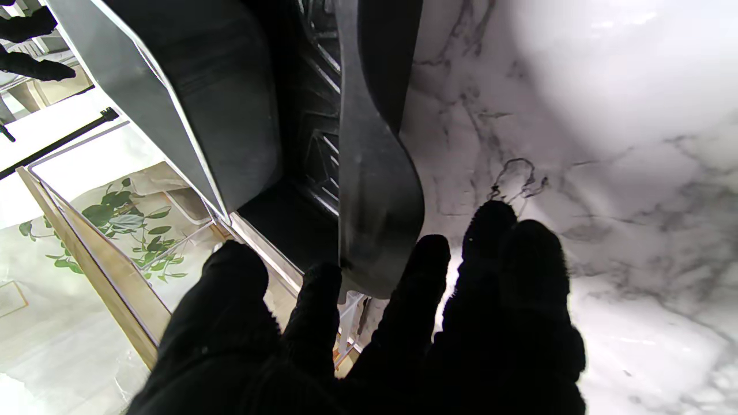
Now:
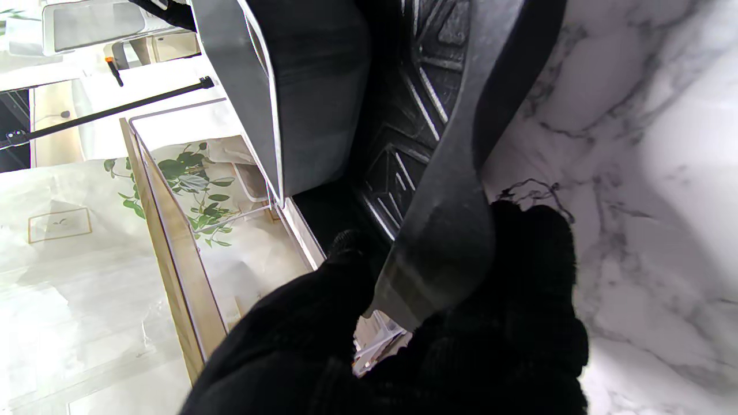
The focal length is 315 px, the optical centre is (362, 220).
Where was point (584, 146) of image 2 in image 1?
[445, 69]
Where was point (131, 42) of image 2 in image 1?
[10, 91]
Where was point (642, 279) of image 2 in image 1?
[519, 169]
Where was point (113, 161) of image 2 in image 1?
[29, 224]
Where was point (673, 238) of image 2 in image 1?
[527, 126]
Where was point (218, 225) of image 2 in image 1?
[167, 258]
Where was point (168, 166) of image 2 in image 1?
[93, 212]
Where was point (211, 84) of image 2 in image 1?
[115, 115]
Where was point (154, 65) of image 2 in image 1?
[44, 110]
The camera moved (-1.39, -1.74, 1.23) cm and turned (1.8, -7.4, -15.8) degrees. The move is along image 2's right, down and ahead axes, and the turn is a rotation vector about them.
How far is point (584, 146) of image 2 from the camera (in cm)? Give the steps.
Same point in image 1: (445, 69)
Lens distortion: small
Corrected for the turn = (445, 69) rotated by (-1.8, 7.4, 15.8) degrees = (527, 108)
Disparity in x = 527 − 584 = -57 px
Pixels from centre = 527 − 362 = 165 px
Depth = (focal length × move right − pixels from centre × move ahead) ÷ disparity = (315 × (-1.39) − 165 × 1.23) ÷ (-57) = (-437.85 − 202.95) ÷ (-57) = -640.8 ÷ (-57) = 11.2 cm
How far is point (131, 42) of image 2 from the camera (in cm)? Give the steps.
Same point in image 1: (10, 91)
Lens distortion: too large to triangulate
Estimated depth ≈ 125.5 cm
